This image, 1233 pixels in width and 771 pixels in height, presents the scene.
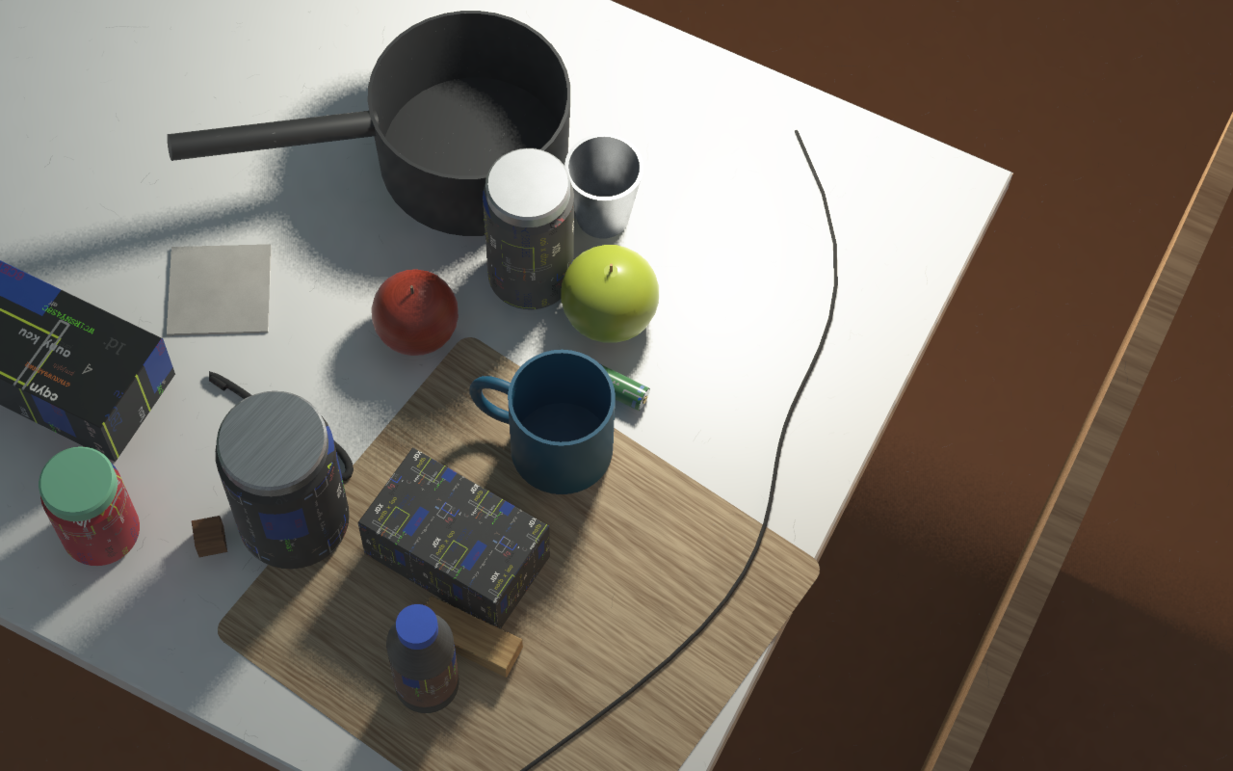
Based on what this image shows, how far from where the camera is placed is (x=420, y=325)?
1.766 meters

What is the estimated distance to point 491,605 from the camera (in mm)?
1660

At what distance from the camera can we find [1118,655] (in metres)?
2.475

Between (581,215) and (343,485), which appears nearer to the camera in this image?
(343,485)

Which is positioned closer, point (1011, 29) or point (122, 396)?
point (122, 396)

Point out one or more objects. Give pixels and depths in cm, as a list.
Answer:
- block (479, 638): 168.4 cm

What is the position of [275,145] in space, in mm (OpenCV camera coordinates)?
(-280, -197, 1790)

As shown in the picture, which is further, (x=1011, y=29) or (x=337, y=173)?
(x=1011, y=29)

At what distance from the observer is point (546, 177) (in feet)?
5.660

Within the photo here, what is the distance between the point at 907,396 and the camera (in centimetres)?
261.9

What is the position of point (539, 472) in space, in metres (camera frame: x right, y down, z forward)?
(-0.061, 0.069, 1.733)

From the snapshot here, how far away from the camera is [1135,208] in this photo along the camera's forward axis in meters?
2.746

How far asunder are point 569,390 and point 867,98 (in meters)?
1.163

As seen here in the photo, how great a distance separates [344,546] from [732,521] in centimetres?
31.1

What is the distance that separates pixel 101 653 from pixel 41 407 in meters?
0.205

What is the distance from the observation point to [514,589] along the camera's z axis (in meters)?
1.683

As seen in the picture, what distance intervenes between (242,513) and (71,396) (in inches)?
7.42

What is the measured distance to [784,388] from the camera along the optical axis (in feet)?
5.938
